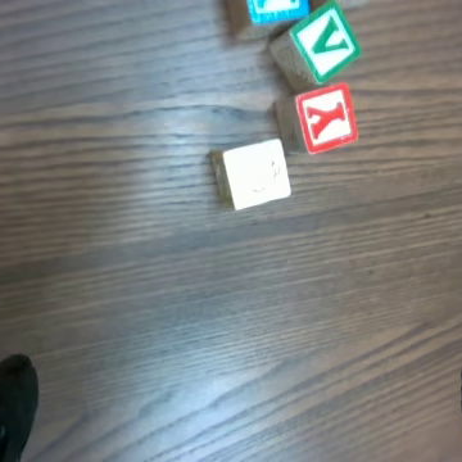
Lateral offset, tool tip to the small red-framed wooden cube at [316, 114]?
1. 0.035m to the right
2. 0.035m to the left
1.
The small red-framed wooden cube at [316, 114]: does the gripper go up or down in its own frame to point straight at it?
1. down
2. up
2.
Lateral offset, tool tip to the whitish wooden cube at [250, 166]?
0.002m to the right.
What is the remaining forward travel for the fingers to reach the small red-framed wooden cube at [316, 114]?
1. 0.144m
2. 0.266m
1.
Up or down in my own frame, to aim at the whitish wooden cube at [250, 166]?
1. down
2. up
2.
